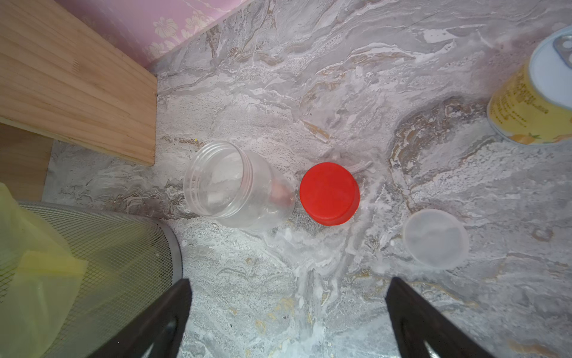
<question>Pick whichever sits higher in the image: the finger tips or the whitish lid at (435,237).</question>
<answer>In the image, the whitish lid at (435,237) appears higher than the finger tips.</answer>
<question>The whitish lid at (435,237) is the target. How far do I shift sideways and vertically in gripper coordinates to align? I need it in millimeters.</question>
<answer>Move the gripper 156 mm right and 61 mm down.</answer>
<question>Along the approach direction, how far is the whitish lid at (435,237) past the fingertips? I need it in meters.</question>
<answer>0.101 m or so.</answer>
